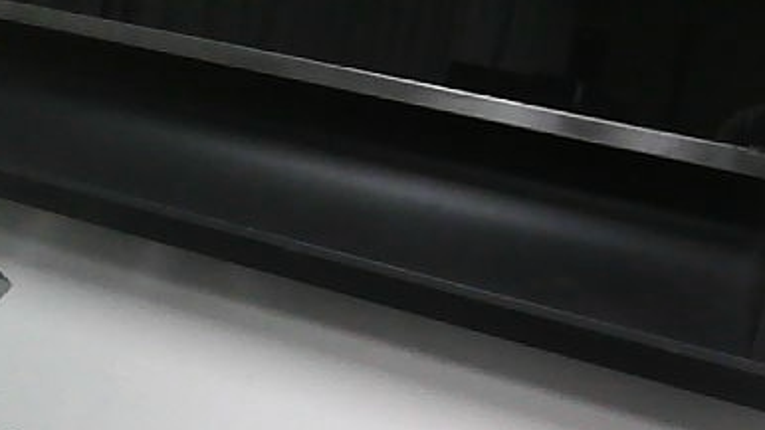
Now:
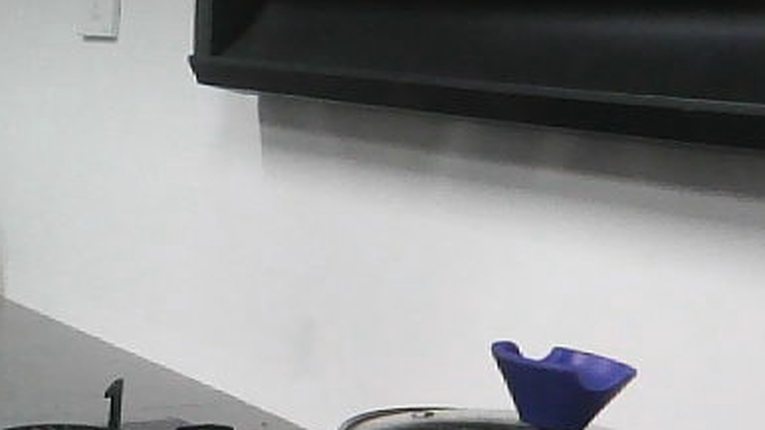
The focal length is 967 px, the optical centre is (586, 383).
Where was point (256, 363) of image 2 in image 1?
out of view
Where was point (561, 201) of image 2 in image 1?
[153, 312]
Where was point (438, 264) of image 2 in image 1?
[1, 362]
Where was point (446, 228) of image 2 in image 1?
[14, 324]
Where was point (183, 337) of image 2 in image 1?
out of view
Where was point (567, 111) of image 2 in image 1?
[162, 231]
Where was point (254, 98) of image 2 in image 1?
out of view
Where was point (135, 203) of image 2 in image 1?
out of view
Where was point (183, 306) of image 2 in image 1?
out of view
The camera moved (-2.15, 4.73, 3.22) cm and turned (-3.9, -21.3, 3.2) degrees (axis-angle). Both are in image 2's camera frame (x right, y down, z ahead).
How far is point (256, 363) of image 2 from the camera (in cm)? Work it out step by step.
Same point in image 1: out of view, so can't triangulate
Depth ~ 98.9 cm
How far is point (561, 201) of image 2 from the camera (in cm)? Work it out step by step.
Same point in image 1: (153, 312)
Lens distortion: small
With the camera's turn undone = (153, 312) rotated by (3.9, 21.3, -3.2) degrees = (532, 267)
Parallax in y = 267 - 201 = 66 px
Pixels from centre = 267 - 383 = -116 px
Depth = (focal length * move down - pixels from centre * move ahead) / parallax = (967 * 4.73 - (-116) * 3.22) / 66 = (4573.91 - (-373.52)) / 66 = 4947.43 / 66 = 75.0 cm
